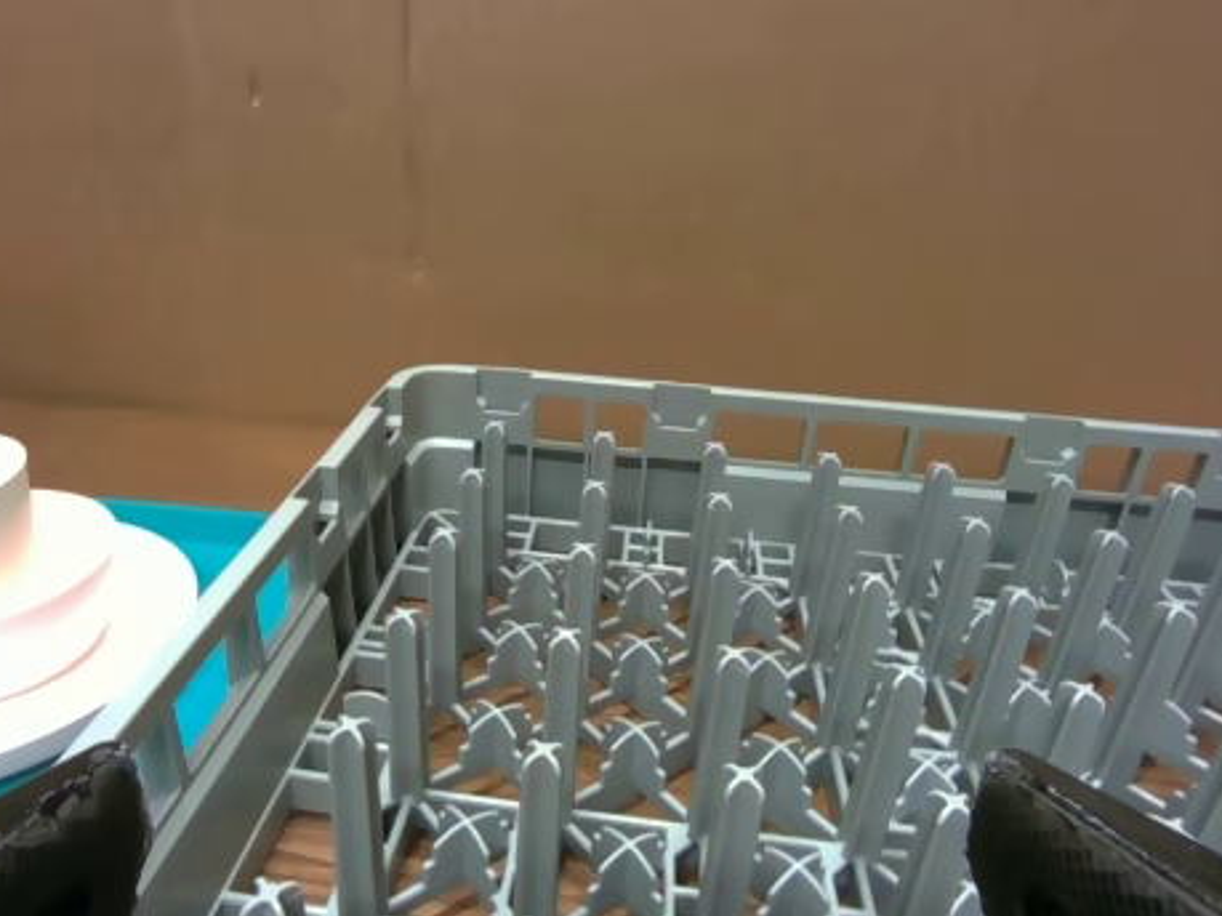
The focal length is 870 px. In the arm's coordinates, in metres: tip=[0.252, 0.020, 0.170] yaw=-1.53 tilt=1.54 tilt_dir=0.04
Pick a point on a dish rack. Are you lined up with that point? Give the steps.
Dish rack: pixel (642, 677)
Spot straight below the gripper: below the image
Gap right in the image ≈ 0.042 m
Gap up in the image ≈ 0.218 m
Image right, in the arm's axes = (cos(yaw), sin(yaw)) = (cos(-1.53), sin(-1.53)) = (0.041, -0.999)
Image up, in the arm's axes = (-sin(yaw), cos(yaw)) = (0.999, 0.041)
Move = gap right × image right + gap up × image up = 0.042 × (0.041, -0.999) + 0.218 × (0.999, 0.041) = (0.220, -0.033) m
New position = tip + move = (0.252, 0.020) + (0.220, -0.033) = (0.472, -0.013) m
Distance to move = √(0.220² + (-0.033)²) = 0.222 m
Lined up (within 0.02 m)? 0.222 ≥ 0.02, so no
